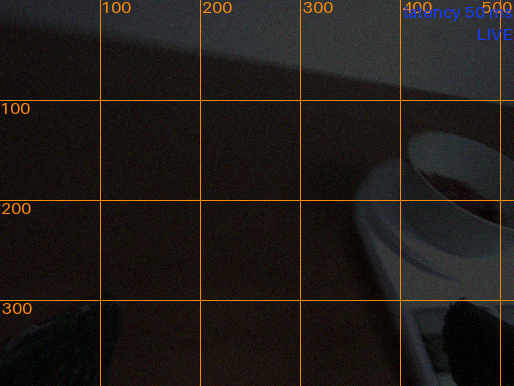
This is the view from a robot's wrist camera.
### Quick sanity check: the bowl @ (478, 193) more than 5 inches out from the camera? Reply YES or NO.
YES

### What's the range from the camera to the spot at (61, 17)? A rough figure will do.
~20 inches

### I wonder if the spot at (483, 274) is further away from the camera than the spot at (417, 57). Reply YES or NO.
NO

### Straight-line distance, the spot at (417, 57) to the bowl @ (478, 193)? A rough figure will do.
~15 inches

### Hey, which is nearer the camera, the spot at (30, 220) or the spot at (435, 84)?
The spot at (30, 220)

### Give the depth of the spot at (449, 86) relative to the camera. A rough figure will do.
~24 inches

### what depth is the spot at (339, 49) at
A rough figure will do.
~22 inches

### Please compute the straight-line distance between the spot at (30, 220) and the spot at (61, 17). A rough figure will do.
~15 inches

